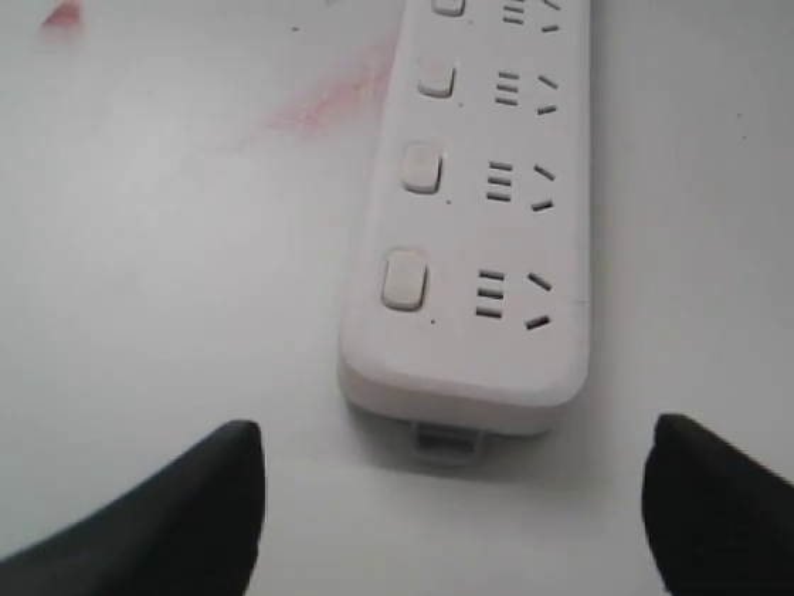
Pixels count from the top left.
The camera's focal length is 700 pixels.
Which 3D move takes the power strip @ (464, 329) to the switch @ (407, 270), stated as camera left/right, up/down and forward/back distances? (Unit: centimetres) Count right and up and forward as positive. Return JSON.
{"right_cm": -1.5, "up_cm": 1.6, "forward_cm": 0.6}
Is the width of the switch larger than 2.5 centimeters? Return JSON.
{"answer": false}
